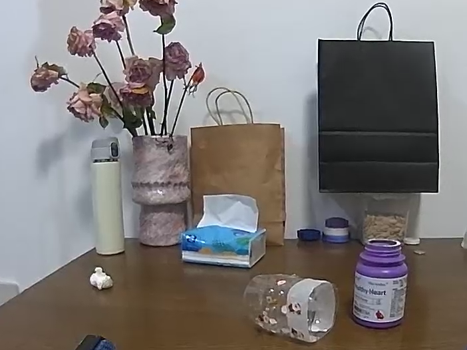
[INFO] measured distance the tissue box at (x=209, y=245) to the purple bottle at (x=379, y=296): 36 centimeters
[INFO] the purple bottle vs the tissue box closest: the purple bottle
[INFO] the purple bottle size along longest axis: 11 centimeters
[INFO] true width of the purple bottle: 6 centimeters
